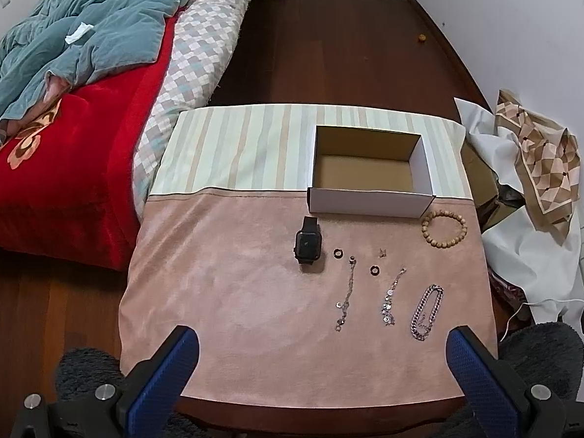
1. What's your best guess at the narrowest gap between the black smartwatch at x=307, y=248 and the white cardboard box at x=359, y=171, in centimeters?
1.9
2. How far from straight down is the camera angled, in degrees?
27
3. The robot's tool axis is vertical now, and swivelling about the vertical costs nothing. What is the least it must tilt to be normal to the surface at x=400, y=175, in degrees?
1
